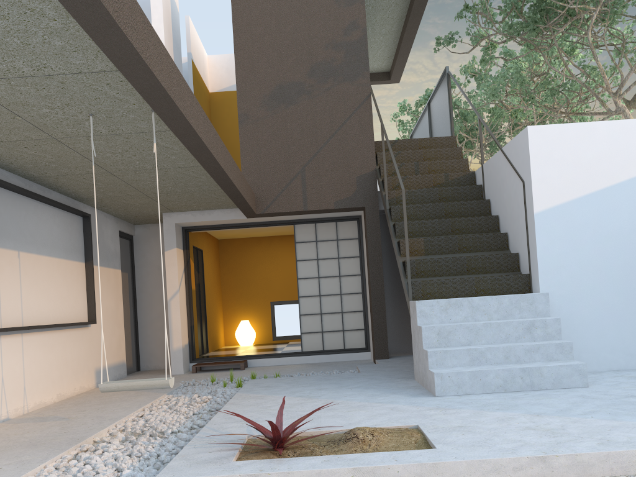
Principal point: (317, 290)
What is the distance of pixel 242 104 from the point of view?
23.4 ft

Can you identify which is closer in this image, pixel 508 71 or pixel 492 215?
pixel 492 215

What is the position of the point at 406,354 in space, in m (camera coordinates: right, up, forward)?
(1.20, -0.87, 7.46)

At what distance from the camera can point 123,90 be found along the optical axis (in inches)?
131

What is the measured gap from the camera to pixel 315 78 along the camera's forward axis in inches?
281

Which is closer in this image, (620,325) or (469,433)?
(469,433)

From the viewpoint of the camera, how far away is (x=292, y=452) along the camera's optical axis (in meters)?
2.94

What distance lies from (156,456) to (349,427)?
119cm

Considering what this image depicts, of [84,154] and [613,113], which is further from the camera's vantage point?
[613,113]

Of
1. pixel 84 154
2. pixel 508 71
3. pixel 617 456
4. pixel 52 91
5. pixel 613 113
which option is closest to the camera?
pixel 617 456

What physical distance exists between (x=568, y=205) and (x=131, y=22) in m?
3.98

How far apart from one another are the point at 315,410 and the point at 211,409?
1770mm

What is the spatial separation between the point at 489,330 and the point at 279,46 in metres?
4.78

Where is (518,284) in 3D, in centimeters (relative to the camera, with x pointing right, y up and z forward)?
(186, 6, 510)

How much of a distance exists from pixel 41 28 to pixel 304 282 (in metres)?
5.51

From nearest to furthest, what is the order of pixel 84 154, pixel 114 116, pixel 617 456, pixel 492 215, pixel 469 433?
pixel 617 456, pixel 469 433, pixel 114 116, pixel 84 154, pixel 492 215

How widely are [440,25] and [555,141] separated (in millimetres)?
16276

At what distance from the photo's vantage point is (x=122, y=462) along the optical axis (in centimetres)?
314

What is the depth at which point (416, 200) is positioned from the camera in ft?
20.9

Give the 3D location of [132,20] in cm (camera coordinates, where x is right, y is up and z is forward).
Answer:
(-84, 123, 250)

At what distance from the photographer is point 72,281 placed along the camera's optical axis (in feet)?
19.8

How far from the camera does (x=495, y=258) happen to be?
5350 mm

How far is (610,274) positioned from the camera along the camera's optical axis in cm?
492
